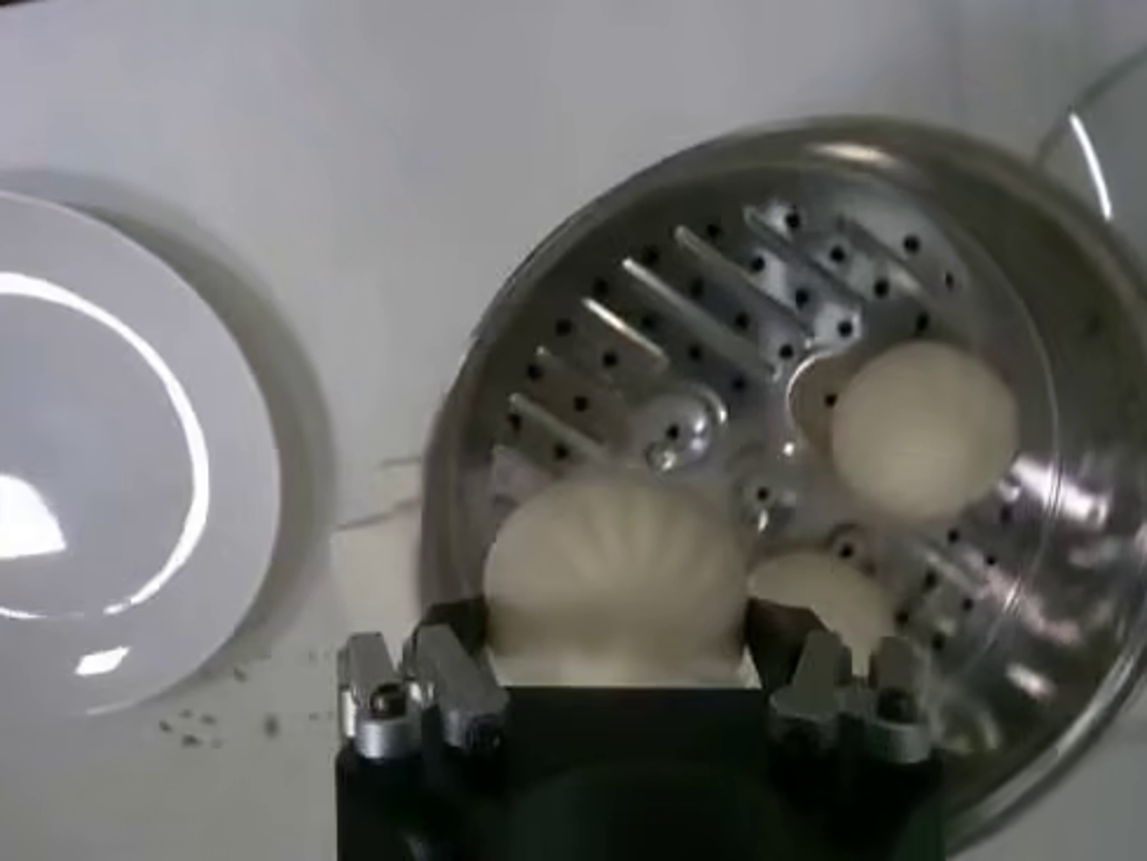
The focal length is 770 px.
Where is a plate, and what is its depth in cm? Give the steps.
Pixel: (26, 352)
Edges: (50, 204), (50, 714)
Apparent span = 714 − 204 = 510 px
Actual span ≈ 31.6 cm
Depth = focal length × actual span ÷ apparent span = 770 × 31.6 ÷ 510 = 47.7 cm
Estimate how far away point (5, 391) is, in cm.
45.0
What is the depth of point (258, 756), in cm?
51.8
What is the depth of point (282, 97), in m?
0.430
